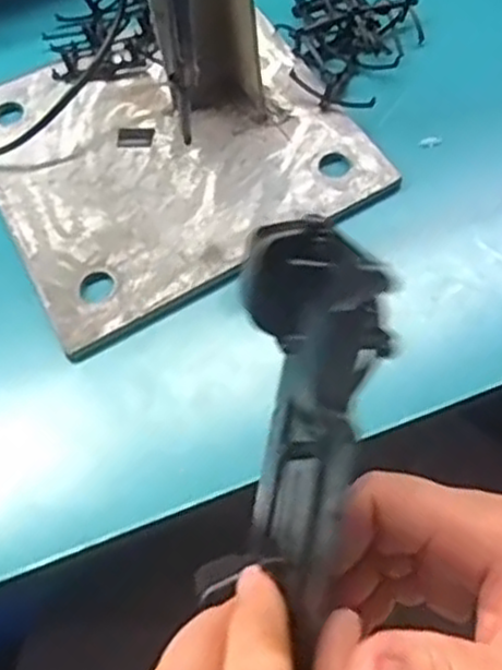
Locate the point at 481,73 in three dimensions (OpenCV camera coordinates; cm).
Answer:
(14.5, -16.4, 46.2)

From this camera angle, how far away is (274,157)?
0.433m

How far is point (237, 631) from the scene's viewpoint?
247mm

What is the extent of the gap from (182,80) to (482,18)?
255mm

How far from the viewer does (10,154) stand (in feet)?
1.469

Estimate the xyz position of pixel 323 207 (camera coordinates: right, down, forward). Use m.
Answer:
(0.039, -0.069, 0.413)

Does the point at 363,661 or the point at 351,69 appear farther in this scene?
the point at 351,69

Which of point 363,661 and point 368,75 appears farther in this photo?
point 368,75

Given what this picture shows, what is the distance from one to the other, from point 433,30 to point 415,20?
0.014 m

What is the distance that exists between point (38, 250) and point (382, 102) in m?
0.212

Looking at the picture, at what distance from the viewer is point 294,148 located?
0.435 metres

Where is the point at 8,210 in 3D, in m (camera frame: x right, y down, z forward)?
(-0.132, -0.070, 0.435)

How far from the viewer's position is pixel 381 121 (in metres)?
0.436

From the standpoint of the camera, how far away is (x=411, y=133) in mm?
438

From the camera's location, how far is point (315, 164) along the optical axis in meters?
0.428

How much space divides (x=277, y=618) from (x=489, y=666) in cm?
6.2

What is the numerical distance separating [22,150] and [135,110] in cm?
6.8

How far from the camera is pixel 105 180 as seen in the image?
439 millimetres

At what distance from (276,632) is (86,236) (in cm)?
24.3

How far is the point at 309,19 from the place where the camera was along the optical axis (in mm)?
478
